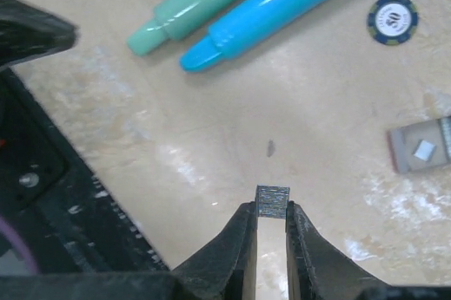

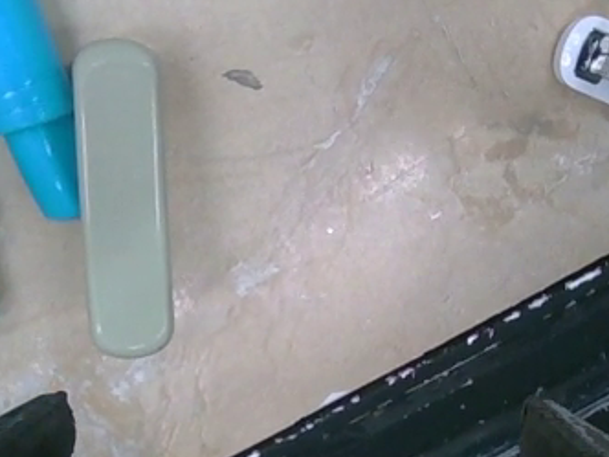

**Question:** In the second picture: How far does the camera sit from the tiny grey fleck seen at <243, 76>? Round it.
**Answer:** 30 centimeters

